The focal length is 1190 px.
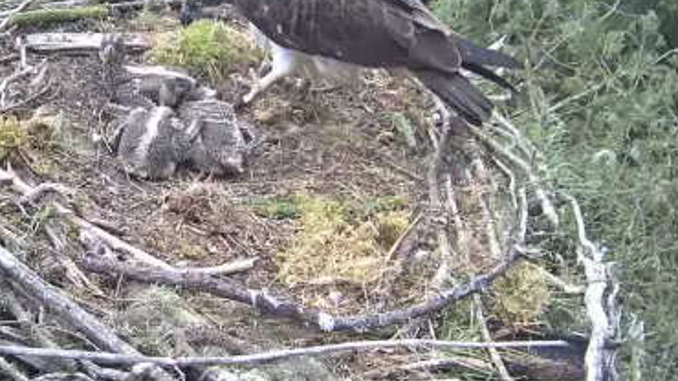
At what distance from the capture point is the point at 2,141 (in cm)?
408

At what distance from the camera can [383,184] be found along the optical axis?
438 centimetres

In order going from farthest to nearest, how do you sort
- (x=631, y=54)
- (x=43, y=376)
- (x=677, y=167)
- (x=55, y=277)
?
(x=631, y=54) > (x=677, y=167) > (x=55, y=277) > (x=43, y=376)

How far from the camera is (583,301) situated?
375 cm

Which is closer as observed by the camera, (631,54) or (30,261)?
(30,261)

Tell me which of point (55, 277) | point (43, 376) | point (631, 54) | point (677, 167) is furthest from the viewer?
point (631, 54)

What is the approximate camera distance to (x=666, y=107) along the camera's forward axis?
16.0 ft

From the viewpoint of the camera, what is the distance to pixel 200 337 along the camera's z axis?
329 cm

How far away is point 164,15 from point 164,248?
1.76 metres

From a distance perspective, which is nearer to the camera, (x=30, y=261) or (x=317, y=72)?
(x=30, y=261)

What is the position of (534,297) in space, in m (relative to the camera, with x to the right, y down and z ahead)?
(0.60, 0.33, 3.73)

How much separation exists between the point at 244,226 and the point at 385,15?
1055 millimetres

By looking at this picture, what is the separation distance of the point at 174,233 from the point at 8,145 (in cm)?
70

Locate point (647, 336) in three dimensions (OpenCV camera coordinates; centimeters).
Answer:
(92, 44, 365)

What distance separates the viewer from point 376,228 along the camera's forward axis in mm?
4011

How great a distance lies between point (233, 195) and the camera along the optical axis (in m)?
4.20

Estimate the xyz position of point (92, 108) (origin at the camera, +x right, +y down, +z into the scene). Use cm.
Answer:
(-96, -32, 456)

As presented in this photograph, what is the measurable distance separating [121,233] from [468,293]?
3.79ft

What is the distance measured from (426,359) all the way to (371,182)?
3.69 ft

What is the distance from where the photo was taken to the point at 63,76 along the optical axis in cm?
470

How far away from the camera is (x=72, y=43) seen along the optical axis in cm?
481

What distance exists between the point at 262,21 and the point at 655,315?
182 cm

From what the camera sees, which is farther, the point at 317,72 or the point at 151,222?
the point at 317,72
